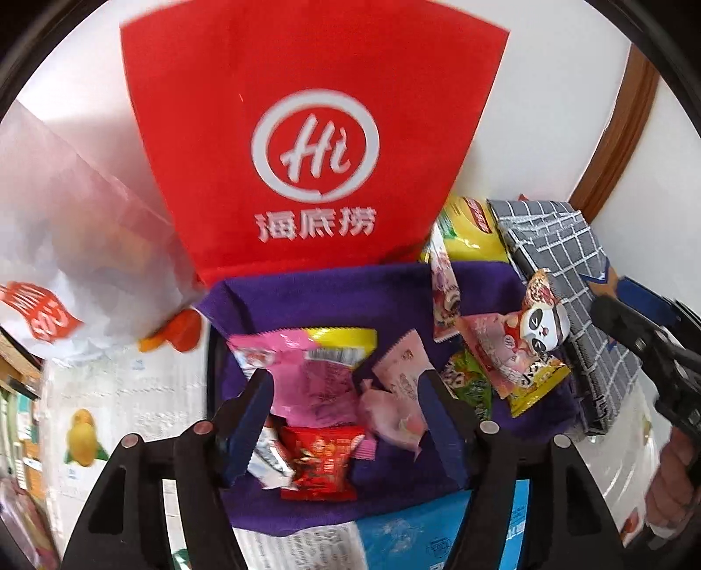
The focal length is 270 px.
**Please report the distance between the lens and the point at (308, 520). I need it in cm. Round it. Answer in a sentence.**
Its depth is about 13 cm.

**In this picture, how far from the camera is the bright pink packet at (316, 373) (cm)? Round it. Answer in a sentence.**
The bright pink packet at (316, 373) sits about 17 cm away.

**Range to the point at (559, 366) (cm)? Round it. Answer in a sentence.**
It's roughly 18 cm from the lens.

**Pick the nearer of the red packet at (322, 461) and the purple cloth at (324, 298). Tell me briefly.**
The red packet, I think.

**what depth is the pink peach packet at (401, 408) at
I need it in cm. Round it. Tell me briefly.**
Roughly 18 cm.

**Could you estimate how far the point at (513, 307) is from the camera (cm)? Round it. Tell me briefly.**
About 27 cm.

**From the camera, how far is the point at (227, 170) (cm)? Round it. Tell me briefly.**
15 cm or so.

